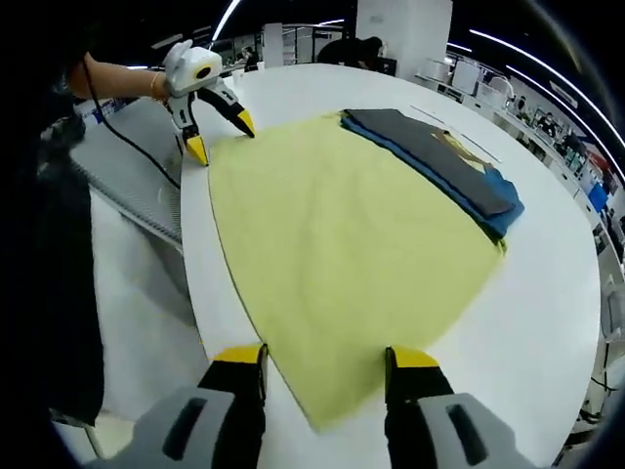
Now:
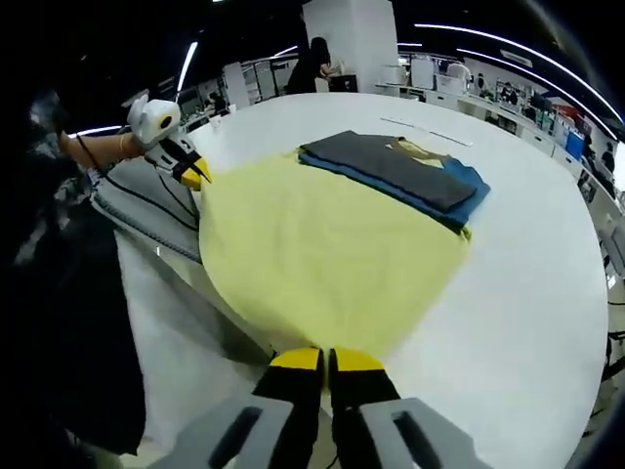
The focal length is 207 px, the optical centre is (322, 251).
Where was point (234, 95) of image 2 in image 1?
[269, 53]
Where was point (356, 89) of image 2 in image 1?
[394, 74]
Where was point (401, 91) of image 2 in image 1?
[439, 88]
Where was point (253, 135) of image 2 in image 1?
[267, 94]
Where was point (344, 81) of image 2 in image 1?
[383, 63]
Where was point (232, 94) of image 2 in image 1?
[267, 52]
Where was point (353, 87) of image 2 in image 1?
[391, 71]
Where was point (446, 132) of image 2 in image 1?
[478, 139]
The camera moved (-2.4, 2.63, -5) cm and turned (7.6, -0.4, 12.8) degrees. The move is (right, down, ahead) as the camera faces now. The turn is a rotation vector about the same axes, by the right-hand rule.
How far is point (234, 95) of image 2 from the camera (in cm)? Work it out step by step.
Match in image 1: (269, 53)
Lens distortion: too large to triangulate
Depth ≈ 441.2 cm
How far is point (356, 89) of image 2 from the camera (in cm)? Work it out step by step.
Match in image 1: (394, 74)
Lens distortion: too large to triangulate
Depth ≈ 210.6 cm
